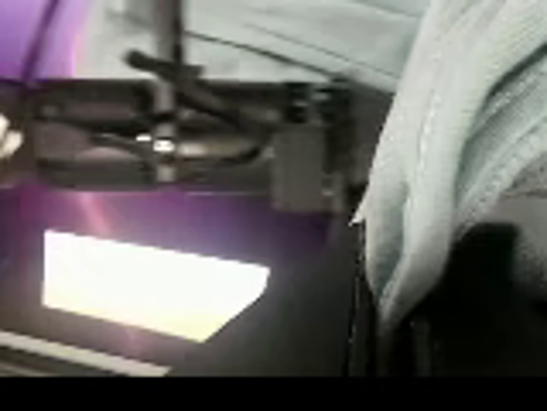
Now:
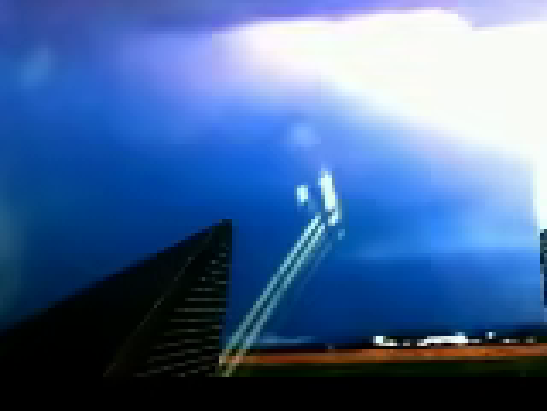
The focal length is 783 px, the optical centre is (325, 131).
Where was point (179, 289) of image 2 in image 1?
on the gripper
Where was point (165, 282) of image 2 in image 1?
on the gripper
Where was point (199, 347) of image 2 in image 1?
on the gripper
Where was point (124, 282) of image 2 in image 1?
on the gripper
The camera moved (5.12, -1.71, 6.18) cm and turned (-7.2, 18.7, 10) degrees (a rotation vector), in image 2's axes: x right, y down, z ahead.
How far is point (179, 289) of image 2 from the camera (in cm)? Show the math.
Same point in image 1: it moves with the camera, so can't triangulate
Depth ≈ 13.6 cm
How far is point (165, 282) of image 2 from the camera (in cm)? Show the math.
Same point in image 1: it moves with the camera, so can't triangulate
Depth ≈ 13.3 cm
